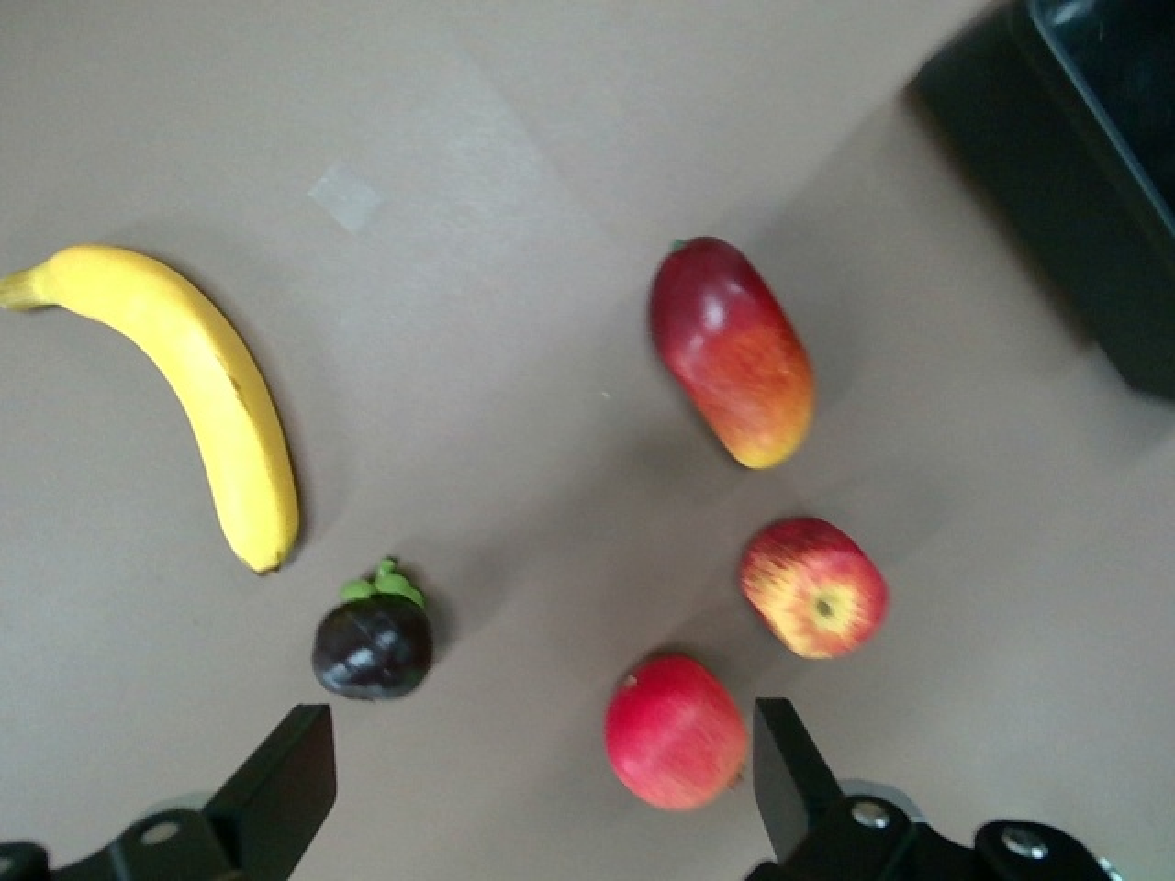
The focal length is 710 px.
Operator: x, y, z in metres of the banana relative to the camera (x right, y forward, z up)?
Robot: (-0.223, 0.327, 0.076)
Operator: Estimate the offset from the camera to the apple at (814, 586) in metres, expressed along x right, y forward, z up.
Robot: (0.110, 0.355, -0.069)
